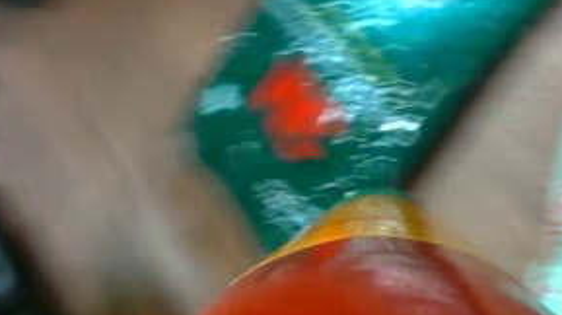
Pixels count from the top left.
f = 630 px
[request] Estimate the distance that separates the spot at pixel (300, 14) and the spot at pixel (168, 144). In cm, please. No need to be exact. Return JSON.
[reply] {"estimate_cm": 13}
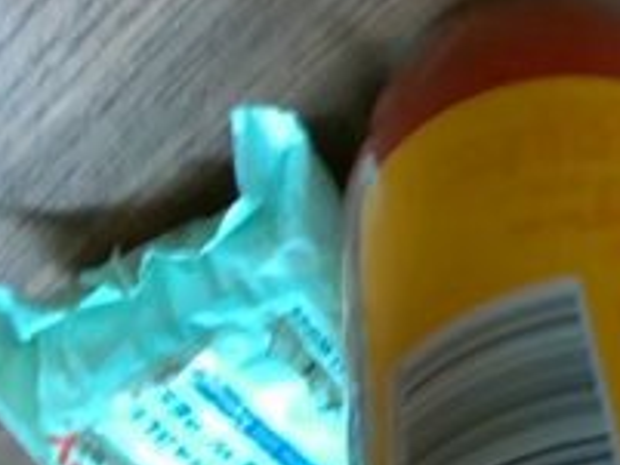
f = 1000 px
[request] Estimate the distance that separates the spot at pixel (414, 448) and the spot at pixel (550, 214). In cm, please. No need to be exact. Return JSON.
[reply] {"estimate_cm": 3}
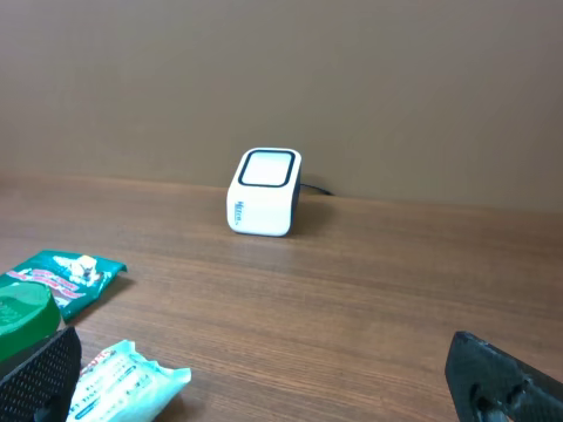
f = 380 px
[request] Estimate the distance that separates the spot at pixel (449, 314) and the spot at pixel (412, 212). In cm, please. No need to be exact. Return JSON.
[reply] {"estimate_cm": 23}
